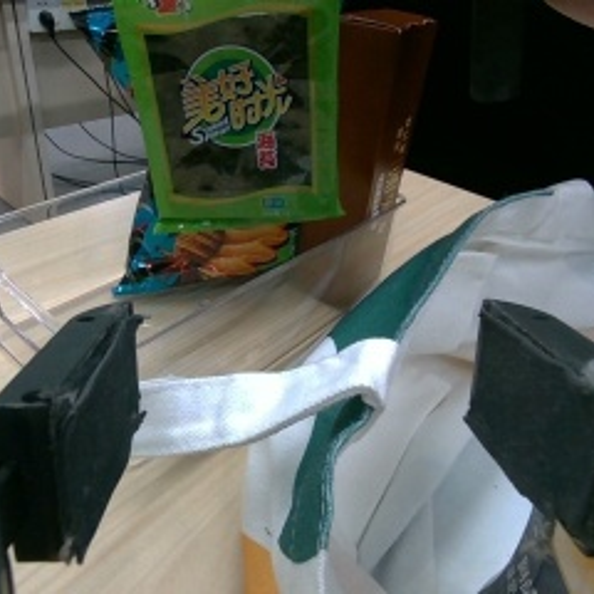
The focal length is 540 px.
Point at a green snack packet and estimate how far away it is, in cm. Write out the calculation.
Position in the image: (231, 58)
Endpoints: (138, 116), (334, 114)
Apparent size = √((334 − 138)² + (116 − 114)²) = 196 px
Actual size ≈ 10.6 cm
Depth = focal length × actual size / apparent size = 540 × 10.6 / 196 = 29.2 cm
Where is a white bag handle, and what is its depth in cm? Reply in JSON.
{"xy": [211, 414], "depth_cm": 16.6}
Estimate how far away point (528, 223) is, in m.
0.255
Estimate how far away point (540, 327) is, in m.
0.088
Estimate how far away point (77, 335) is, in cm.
8.5
